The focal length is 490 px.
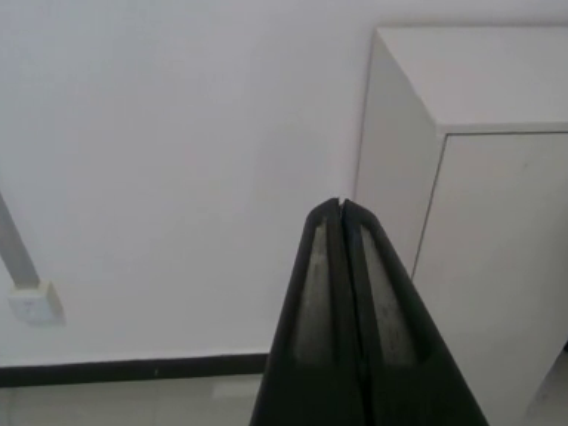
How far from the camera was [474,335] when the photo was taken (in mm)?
551

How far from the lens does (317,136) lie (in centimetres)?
66.6

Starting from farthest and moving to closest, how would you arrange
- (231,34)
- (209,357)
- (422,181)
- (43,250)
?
(209,357), (43,250), (231,34), (422,181)

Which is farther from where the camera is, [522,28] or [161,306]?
[161,306]

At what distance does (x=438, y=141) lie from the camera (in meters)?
0.382

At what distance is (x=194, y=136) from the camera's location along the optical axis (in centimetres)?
65.1

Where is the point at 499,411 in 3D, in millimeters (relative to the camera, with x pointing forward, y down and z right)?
(688, 298, 322)

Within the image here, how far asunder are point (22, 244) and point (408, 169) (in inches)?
23.09

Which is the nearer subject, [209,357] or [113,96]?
[113,96]

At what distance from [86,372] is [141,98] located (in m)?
0.571

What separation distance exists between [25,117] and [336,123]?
0.398 meters

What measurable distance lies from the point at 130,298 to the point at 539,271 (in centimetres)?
62.6

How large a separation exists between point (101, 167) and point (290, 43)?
30.5 cm

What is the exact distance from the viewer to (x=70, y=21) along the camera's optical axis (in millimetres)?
555

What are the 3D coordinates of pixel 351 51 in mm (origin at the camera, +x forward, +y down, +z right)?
(602, -201, 83)

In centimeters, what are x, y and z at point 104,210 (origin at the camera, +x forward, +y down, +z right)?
(70.6, -0.3, -26.2)

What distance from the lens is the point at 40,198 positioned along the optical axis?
2.247ft

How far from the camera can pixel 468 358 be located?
580 millimetres

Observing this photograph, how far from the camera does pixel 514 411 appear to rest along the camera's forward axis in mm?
692

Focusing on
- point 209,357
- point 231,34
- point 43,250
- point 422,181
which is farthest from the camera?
point 209,357

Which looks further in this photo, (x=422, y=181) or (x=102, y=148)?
(x=102, y=148)

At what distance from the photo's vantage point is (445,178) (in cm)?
40.1

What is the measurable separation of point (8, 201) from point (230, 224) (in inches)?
12.29
